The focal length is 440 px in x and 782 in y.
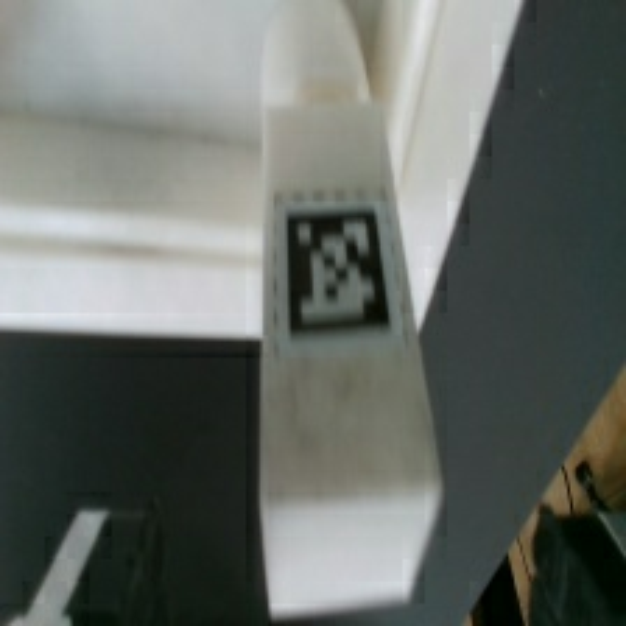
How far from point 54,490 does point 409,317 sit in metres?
0.231

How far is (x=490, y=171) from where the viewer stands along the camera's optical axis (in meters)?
0.180

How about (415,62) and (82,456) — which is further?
(82,456)

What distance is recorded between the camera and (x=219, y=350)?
0.210 meters

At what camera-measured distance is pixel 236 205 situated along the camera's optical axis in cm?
14.8

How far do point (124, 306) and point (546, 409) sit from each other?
23.3 cm

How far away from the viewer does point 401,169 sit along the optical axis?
13.6 centimetres

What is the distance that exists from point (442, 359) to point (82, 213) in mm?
170

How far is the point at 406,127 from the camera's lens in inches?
5.10

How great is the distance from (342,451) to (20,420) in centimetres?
20.3

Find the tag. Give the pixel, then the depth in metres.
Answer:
(336, 266), 0.095 metres

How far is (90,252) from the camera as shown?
0.142 metres

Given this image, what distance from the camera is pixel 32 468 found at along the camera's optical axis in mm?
233

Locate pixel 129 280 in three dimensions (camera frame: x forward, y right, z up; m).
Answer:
(0.147, -0.062, 0.005)

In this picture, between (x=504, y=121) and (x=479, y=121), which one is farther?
(x=504, y=121)

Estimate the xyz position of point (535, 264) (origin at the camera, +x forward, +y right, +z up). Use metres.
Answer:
(0.207, 0.101, 0.012)

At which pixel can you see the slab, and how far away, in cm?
(127, 252), 14.3 cm

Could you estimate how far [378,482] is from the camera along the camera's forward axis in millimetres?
77

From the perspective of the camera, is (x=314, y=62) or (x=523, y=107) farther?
(x=523, y=107)
